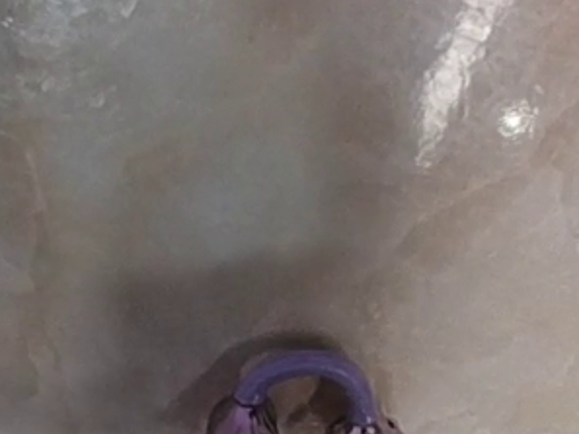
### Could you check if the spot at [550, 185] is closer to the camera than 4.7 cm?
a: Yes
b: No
b

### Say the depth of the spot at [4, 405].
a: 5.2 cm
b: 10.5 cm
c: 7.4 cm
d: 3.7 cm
b

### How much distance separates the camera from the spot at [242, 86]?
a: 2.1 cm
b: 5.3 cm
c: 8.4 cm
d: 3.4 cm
c

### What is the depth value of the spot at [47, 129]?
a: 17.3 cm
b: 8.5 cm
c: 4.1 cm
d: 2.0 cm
b

